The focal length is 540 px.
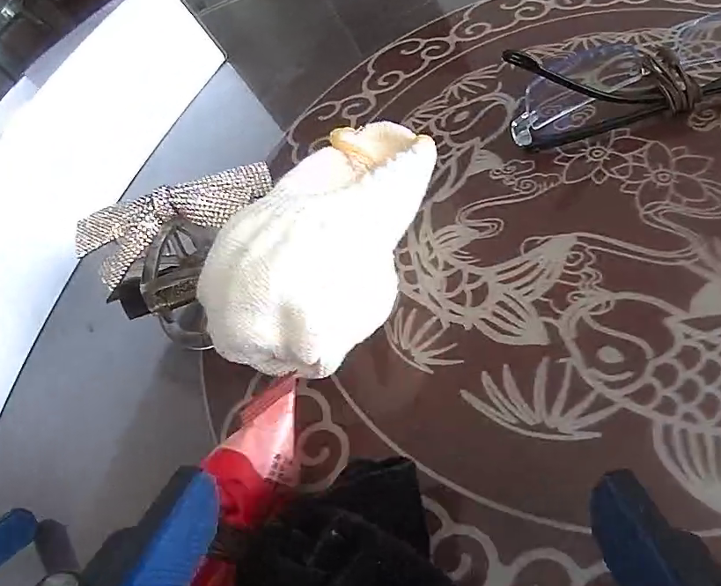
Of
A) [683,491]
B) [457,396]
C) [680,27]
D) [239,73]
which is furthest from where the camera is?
[239,73]

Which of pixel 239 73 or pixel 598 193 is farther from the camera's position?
pixel 239 73

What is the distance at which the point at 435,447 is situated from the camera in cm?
13.5

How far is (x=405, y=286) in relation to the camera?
17.0 centimetres

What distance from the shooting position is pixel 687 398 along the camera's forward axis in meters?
0.109

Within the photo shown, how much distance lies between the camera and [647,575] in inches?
2.81

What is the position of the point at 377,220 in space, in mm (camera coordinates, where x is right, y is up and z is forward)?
(5, 21, 154)

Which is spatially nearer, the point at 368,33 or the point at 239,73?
the point at 368,33

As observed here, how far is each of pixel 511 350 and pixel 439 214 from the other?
6.0 cm

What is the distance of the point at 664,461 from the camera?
10.4 centimetres

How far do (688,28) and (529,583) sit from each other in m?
0.215

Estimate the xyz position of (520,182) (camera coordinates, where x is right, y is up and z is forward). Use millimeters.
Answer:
(52, 37, 171)

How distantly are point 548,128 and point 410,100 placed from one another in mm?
74

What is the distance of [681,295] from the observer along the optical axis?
0.123 meters

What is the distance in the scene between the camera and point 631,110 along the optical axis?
0.163 meters

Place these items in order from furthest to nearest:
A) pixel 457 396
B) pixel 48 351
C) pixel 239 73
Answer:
1. pixel 239 73
2. pixel 48 351
3. pixel 457 396

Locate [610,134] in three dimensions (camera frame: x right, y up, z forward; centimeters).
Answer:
(8.3, 5.5, 16.4)

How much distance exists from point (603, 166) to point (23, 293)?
0.337 m

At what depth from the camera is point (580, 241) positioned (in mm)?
147

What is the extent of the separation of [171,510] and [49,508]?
0.162 meters

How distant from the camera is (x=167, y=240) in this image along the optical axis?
0.186 meters

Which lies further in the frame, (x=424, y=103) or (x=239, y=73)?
(x=239, y=73)

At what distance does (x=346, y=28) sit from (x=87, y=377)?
250 millimetres
